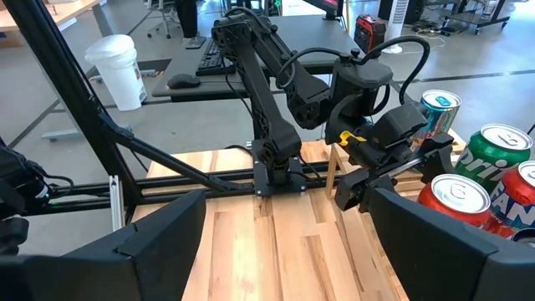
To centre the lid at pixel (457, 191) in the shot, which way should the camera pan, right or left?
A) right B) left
A)
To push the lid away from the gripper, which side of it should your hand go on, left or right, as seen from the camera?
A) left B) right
A)
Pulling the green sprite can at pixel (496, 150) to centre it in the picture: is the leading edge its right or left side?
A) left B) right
A)
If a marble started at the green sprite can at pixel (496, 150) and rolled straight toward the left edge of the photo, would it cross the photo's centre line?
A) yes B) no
A)
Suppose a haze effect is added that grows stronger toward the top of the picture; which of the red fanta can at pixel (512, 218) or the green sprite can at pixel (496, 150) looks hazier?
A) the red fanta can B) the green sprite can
B)
